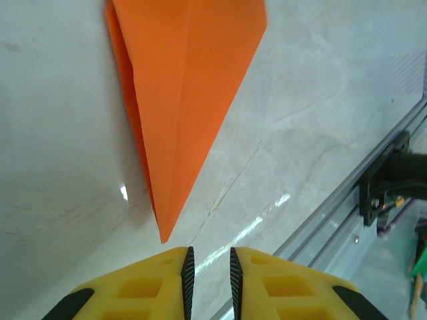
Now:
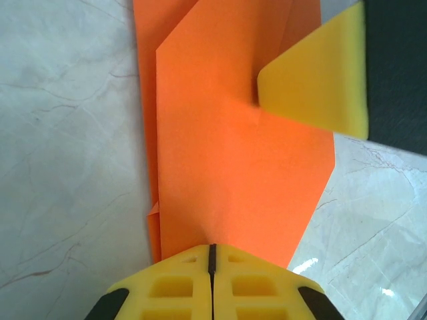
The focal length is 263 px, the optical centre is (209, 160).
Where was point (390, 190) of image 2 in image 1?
[320, 70]
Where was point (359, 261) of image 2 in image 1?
[295, 125]
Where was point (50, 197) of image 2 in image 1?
out of view
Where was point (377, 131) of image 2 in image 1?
moved
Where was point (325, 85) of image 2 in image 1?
out of view
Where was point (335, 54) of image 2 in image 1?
out of view
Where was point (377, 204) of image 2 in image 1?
[309, 79]
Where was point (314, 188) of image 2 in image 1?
[251, 45]
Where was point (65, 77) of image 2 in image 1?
out of view
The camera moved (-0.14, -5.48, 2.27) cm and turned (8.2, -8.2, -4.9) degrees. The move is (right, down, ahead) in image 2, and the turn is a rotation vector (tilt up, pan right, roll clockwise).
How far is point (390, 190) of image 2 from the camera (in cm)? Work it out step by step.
In image 1: (320, 70)
Lens distortion: small
With the camera's turn undone = (320, 70) rotated by (-8.2, 8.2, 4.9) degrees = (369, 117)
Shift in y = 117 - 190 = -73 px
Pixels from centre = 117 - 160 = -43 px
Depth = (focal length * move down - pixels from centre * move ahead) / shift = (263 * (-5.48) - (-43) * 2.27) / (-73) = (-1441.24 - (-97.61)) / (-73) = -1343.63 / (-73) = 18.4 cm
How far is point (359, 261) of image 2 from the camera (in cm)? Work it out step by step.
In image 1: (295, 125)
Lens distortion: small
With the camera's turn undone = (295, 125) rotated by (-8.2, 8.2, 4.9) degrees = (339, 171)
Shift in y = 171 - 261 = -90 px
Pixels from centre = 171 - 160 = 11 px
Depth = (focal length * move down - pixels from centre * move ahead) / shift = (263 * (-5.48) - 11 * 2.27) / (-90) = (-1441.24 - 24.97) / (-90) = -1466.21 / (-90) = 16.3 cm
